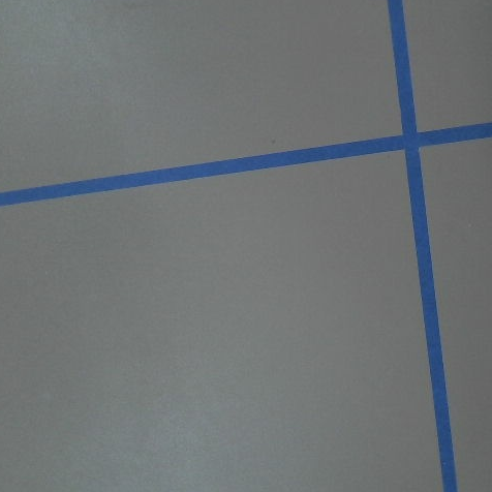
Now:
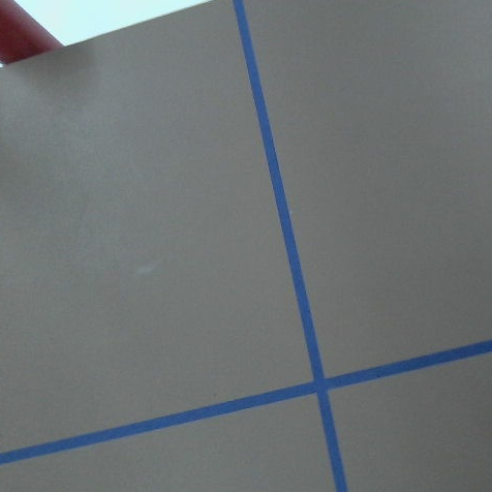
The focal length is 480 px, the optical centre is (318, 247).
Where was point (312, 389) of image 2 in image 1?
[400, 144]
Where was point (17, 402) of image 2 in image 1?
[19, 132]
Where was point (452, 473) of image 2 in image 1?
out of view
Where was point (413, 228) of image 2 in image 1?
out of view
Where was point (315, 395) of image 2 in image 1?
[403, 152]
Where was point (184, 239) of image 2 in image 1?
out of view
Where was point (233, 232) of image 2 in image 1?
out of view
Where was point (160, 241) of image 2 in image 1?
out of view
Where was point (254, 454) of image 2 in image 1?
[319, 216]
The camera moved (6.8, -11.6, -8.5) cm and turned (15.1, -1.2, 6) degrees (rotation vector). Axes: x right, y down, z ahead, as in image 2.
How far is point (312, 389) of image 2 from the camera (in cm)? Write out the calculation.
In image 1: (400, 144)
Lens distortion: small
Without the rotation = (400, 144) rotated by (-15.1, 1.2, -6) degrees = (404, 263)
Shift in y = 263 - 389 = -126 px
Pixels from centre = 263 - 247 = 16 px
Depth = (focal length · move down - pixels from centre · move ahead) / shift = (480 · (-11.6) - 16 · (-8.5)) / (-126) = (-5568 - (-136)) / (-126) = -5432 / (-126) = 43.1 cm
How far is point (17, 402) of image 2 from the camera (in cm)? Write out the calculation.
In image 1: (19, 132)
Lens distortion: small
Without the rotation = (19, 132) rotated by (-15.1, 1.2, -6) degrees = (35, 291)
Shift in y = 291 - 402 = -111 px
Pixels from centre = 291 - 247 = 44 px
Depth = (focal length · move down - pixels from centre · move ahead) / shift = (480 · (-11.6) - 44 · (-8.5)) / (-111) = (-5568 - (-374)) / (-111) = -5194 / (-111) = 46.8 cm
